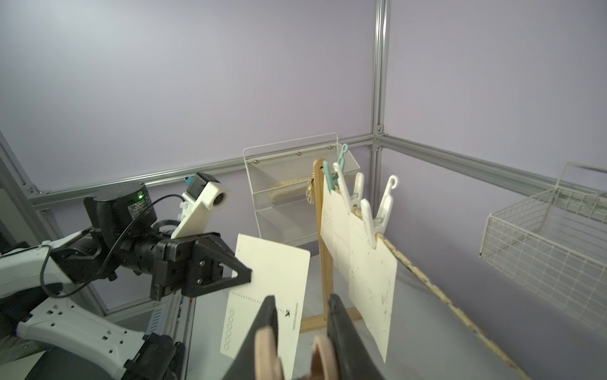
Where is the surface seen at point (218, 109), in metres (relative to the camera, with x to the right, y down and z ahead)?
(-0.232, -0.203, 0.608)

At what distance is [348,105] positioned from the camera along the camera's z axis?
729 millimetres

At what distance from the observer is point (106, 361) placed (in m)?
0.400

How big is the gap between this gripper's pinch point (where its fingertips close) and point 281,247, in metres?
0.163

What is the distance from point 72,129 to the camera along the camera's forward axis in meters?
0.523

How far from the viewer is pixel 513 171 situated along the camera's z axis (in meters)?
0.416

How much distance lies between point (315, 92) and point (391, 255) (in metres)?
0.583

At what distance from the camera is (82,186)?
56.4 centimetres

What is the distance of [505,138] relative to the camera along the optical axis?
42.6 cm

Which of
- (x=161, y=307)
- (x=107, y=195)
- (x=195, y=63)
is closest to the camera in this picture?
(x=107, y=195)

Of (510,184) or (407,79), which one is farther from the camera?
(407,79)

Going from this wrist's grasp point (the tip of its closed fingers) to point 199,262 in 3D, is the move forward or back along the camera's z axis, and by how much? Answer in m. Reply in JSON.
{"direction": "forward", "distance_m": 0.169}

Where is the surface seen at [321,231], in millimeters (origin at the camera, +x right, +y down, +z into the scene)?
(47, 90, 445)

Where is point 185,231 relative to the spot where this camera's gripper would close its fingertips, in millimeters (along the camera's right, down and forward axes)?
(-152, 7, 185)

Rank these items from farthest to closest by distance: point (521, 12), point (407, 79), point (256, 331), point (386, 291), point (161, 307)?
point (161, 307), point (407, 79), point (521, 12), point (386, 291), point (256, 331)

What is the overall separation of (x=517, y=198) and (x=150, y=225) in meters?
0.657

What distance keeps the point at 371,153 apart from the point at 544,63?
1.601 ft

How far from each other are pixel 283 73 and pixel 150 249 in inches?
21.51

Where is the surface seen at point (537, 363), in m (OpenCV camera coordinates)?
(0.501, 0.349, 0.446)

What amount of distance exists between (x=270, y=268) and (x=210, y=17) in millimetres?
596

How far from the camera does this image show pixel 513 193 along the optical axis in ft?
1.408

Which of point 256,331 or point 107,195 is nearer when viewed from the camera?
point 256,331

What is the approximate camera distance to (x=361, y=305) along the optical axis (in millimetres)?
297

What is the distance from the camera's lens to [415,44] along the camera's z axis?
58.2 cm

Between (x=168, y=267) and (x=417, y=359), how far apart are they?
22.81 inches

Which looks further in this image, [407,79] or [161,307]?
[161,307]

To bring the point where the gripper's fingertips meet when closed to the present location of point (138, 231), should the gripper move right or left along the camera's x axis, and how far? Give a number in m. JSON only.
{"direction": "left", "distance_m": 0.213}
